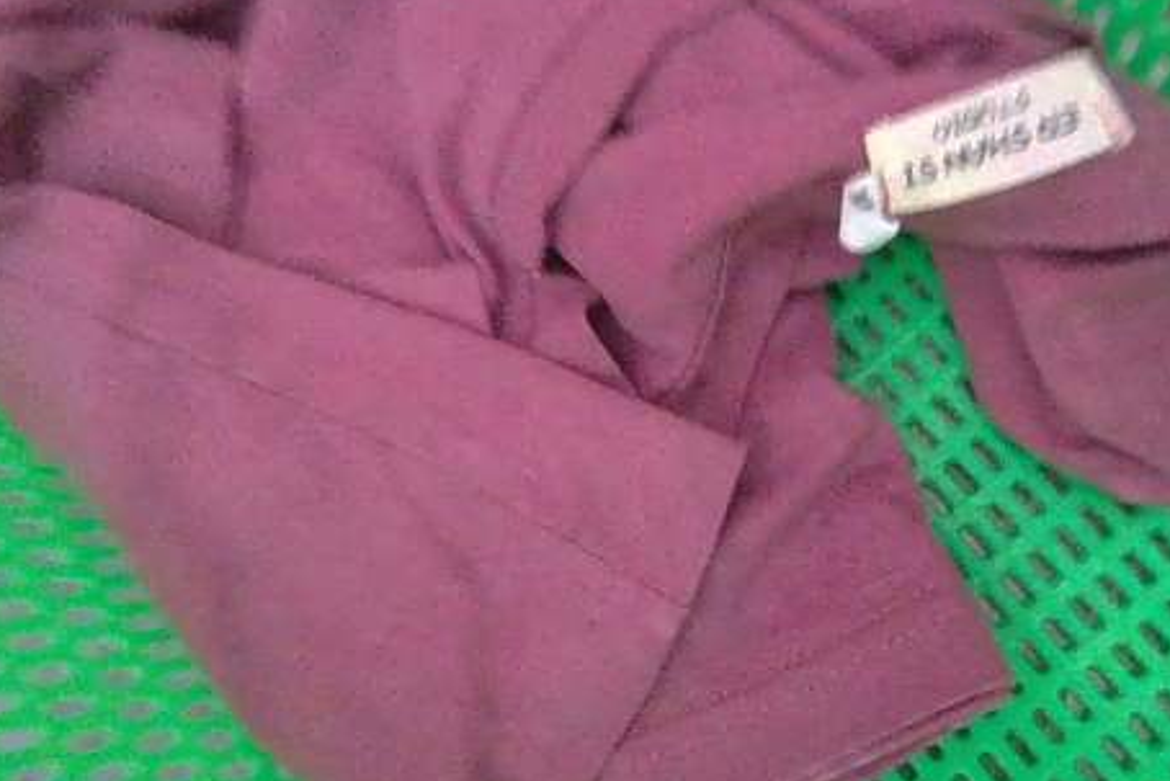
Depth estimate for the maroon t-shirt, please. Report lengths in mm. A rough figure will do. Say it as you would aloud.
one hundred ninety-three millimetres
how wide the white neck label is (mm)? A rough figure will do. Say it as you would aloud.
sixteen millimetres
Report the longest visible dimension of the white neck label. Report lengths in mm. A rough figure will do. Say it as you would aloud.
forty millimetres
How far is the white neck label from where the picture was taken (mm)? A rough figure will do. Say it as you would aloud.
one hundred sixty-three millimetres
